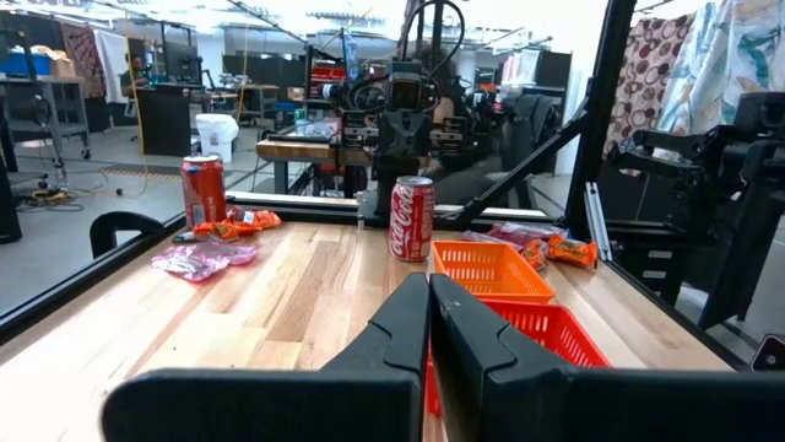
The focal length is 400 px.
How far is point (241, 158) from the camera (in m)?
5.327
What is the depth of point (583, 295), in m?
0.551
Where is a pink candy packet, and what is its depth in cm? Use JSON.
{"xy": [194, 262], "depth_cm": 56.2}
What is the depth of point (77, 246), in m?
2.620
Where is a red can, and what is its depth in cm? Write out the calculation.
Position in the image: (412, 200)
Edge pixels: (407, 260), (415, 176)
Size in pixels = √((415 - 407)² + (260 - 176)²) = 84 px
Actual size ≈ 12.9 cm
Depth = focal length · actual size / size in pixels = 400 · 12.9 / 84 = 61.4 cm
